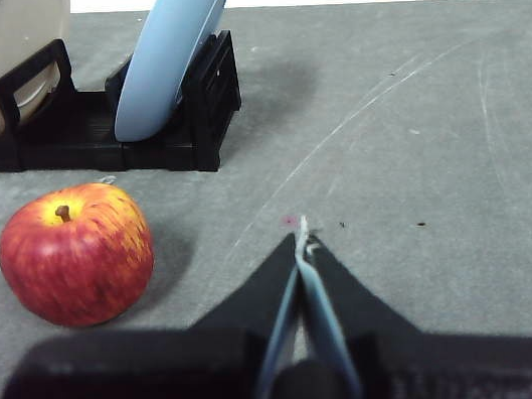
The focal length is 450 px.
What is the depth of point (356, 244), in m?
0.294
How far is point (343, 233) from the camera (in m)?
0.303
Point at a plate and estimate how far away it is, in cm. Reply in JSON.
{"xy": [186, 12], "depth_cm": 29.0}
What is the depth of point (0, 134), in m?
0.374
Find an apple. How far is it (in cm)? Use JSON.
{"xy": [76, 254], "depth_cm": 21.9}
